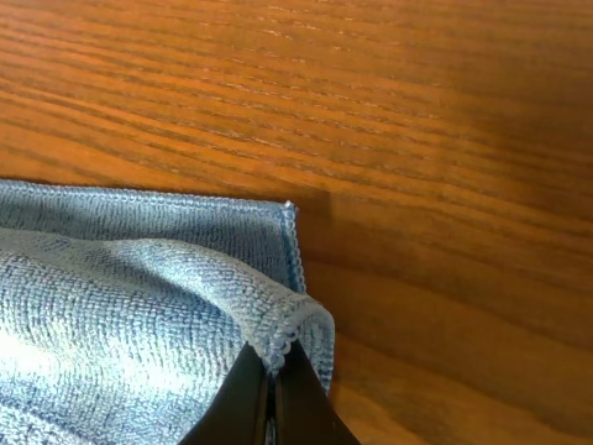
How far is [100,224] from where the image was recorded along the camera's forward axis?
14.8 centimetres

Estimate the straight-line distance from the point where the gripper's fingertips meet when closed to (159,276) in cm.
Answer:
5.0

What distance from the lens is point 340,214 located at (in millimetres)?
146

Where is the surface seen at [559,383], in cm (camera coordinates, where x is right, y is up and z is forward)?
(8.1, -5.0, 12.9)

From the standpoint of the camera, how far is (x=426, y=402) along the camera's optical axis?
0.130 m

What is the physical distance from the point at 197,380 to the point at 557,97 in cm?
15.9

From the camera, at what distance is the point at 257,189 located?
15.1 cm

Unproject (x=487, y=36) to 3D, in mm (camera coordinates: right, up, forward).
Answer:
(74, 72, 159)

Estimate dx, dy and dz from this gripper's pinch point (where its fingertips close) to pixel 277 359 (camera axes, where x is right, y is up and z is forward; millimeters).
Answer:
(3, 8, -17)

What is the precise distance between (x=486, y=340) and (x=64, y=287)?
13.4 cm

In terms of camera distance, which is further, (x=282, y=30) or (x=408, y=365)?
(x=282, y=30)

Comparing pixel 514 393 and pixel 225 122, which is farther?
pixel 225 122

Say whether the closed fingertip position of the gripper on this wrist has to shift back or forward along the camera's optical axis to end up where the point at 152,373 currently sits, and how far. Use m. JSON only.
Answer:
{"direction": "forward", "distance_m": 0.026}

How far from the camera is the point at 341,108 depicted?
0.156 m

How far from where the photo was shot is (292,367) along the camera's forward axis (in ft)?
0.247

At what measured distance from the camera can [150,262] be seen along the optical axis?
127mm

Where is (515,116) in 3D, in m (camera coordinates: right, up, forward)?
(0.080, 0.039, 0.151)

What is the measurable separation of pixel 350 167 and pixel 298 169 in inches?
0.76

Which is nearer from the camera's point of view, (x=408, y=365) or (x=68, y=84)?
(x=408, y=365)

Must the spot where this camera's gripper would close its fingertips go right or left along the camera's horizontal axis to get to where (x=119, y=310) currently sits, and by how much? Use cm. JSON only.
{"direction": "left", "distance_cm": 4.7}

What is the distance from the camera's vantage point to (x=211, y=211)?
147 mm

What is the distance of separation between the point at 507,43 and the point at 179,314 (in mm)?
155

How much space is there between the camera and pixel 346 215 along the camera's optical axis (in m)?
0.146

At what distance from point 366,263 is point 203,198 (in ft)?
0.211

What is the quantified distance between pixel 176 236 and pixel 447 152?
104 millimetres
